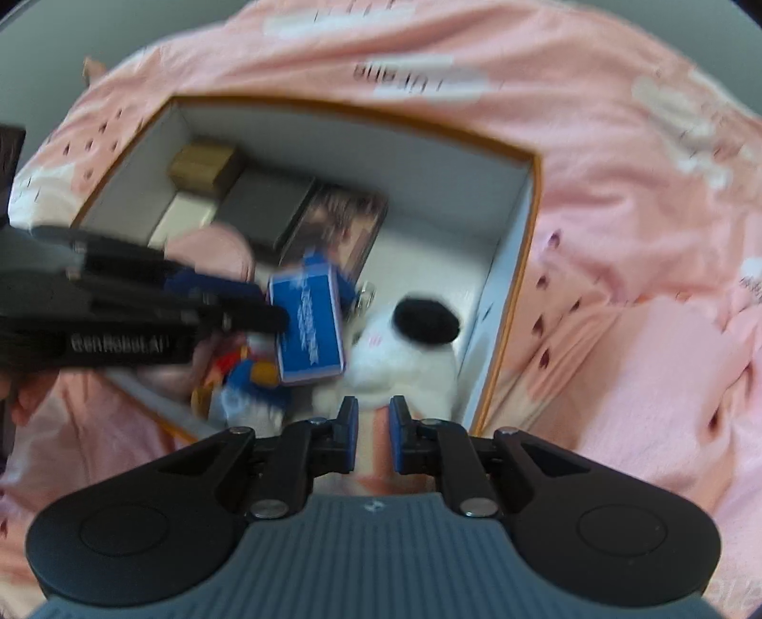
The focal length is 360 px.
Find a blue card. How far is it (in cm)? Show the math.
Position in the image: (310, 351)
Endpoints: (300, 269), (314, 379)
Size in the image = √((314 − 300)² + (379 − 269)²) = 111 px
True size ≈ 6.3 cm
Distance = focal length × true size ÷ size in the image = 360 × 6.3 ÷ 111 = 20.4 cm
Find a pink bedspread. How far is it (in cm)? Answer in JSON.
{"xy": [631, 362], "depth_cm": 17.3}
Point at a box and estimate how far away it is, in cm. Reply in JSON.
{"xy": [453, 237], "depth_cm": 28.7}
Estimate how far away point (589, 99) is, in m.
0.27
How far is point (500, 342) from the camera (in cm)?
14.7
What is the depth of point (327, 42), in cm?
32.6
